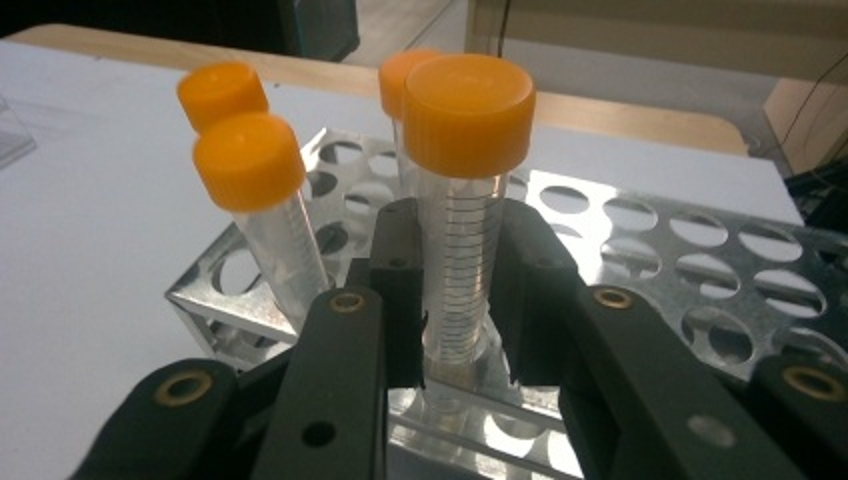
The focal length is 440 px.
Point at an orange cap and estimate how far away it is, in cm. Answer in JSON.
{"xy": [469, 97], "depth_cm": 5.8}
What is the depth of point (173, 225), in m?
0.259
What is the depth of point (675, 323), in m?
0.123
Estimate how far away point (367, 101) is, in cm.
36.7
